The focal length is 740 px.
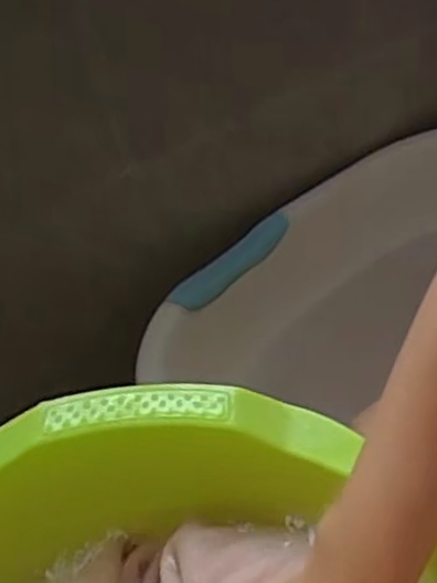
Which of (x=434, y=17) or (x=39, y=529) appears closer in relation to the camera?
(x=39, y=529)

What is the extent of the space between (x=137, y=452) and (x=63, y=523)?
6.7 centimetres

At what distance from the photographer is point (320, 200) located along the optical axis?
100.7 centimetres

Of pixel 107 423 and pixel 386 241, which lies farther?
pixel 386 241

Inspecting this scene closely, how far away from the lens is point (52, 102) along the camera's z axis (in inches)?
31.58

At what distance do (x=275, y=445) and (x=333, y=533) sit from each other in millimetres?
95

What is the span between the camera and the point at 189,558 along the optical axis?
427 mm

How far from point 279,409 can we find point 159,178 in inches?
23.45

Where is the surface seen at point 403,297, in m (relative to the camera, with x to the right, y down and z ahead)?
(0.263, 0.009, 1.029)

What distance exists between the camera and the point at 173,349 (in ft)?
3.18

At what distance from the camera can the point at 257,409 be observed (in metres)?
0.43

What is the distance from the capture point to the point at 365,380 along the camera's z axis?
1.03 meters

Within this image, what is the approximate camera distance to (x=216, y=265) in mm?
982

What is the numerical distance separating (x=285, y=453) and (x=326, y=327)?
61.4 cm

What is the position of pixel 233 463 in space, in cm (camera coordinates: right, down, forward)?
(0.9, 9.9, 42.8)

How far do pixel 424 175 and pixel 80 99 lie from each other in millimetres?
498

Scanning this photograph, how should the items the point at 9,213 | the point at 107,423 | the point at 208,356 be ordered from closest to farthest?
the point at 107,423
the point at 9,213
the point at 208,356

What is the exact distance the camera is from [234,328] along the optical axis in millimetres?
987

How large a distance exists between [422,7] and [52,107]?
0.57m

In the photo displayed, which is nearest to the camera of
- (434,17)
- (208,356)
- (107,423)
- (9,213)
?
(107,423)

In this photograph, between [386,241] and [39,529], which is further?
[386,241]

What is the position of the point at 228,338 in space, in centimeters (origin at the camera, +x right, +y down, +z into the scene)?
(1.6, 6.3, 98.7)

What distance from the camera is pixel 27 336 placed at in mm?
969
